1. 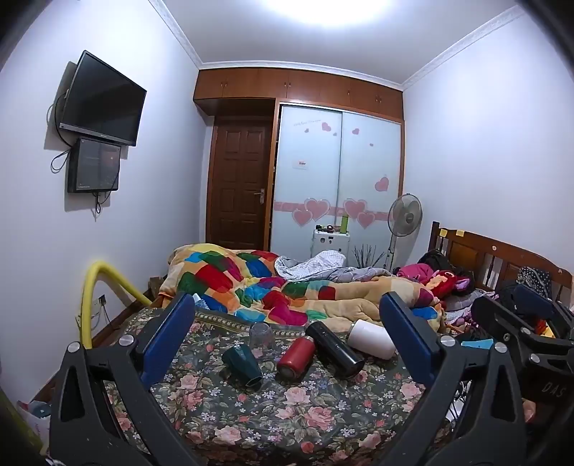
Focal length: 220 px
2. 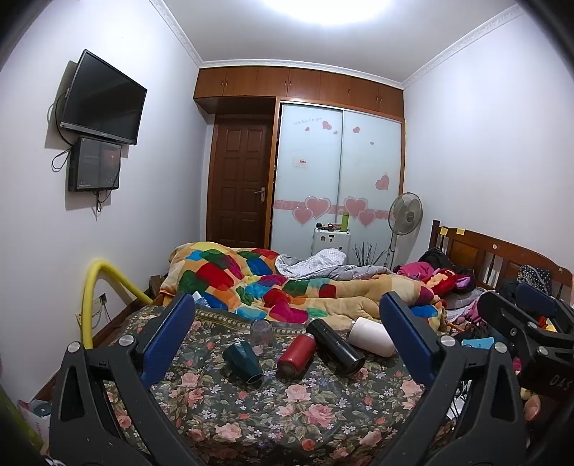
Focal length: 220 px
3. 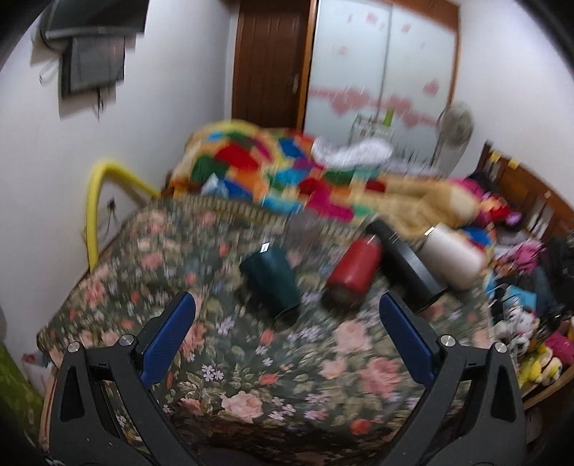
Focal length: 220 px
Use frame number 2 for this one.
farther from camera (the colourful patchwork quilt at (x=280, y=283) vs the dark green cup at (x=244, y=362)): the colourful patchwork quilt
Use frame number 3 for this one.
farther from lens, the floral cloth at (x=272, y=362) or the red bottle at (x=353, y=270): the red bottle
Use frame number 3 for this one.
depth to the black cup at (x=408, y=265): 0.32 m
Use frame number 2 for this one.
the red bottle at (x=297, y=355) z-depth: 0.44 m
